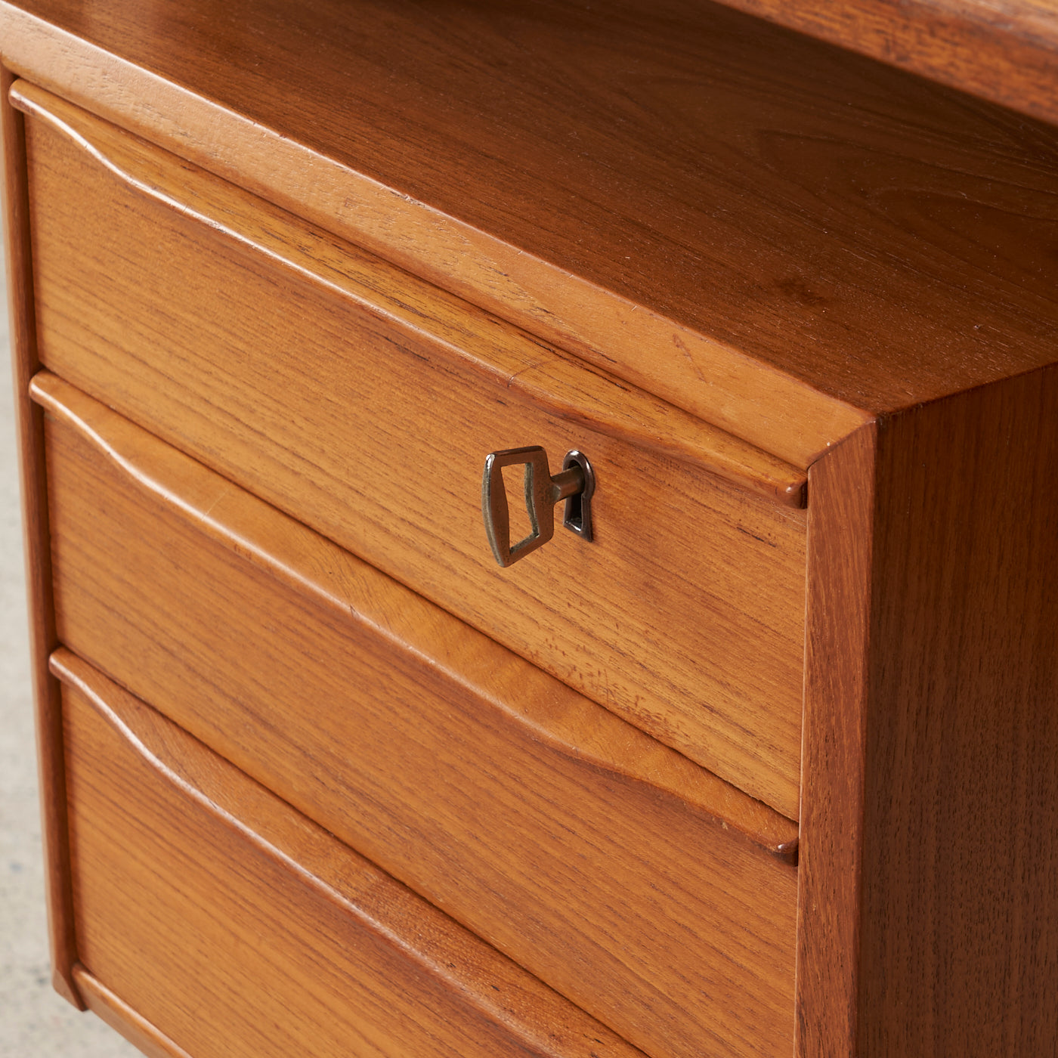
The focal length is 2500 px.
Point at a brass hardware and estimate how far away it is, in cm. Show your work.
Position in the image: (536, 499)
Edges: (484, 528), (590, 468)
Size in the image = sqrt((590 - 484)**2 + (528 - 468)**2) = 122 px
Physical size ~ 4.2 cm
Distance = focal length * physical size / size in the image = 2500 * 4.2 / 122 = 86.1 cm
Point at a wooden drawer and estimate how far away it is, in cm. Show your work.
Position in the image: (421, 437)
Edges: (29, 188), (796, 675)
Size in the image = sqrt((796 - 29)**2 + (675 - 188)**2) = 909 px
Physical size ~ 34.6 cm
Distance = focal length * physical size / size in the image = 2500 * 34.6 / 909 = 95.2 cm
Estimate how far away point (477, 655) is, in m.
0.96
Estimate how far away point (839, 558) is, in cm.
79.4
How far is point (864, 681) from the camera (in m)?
0.80
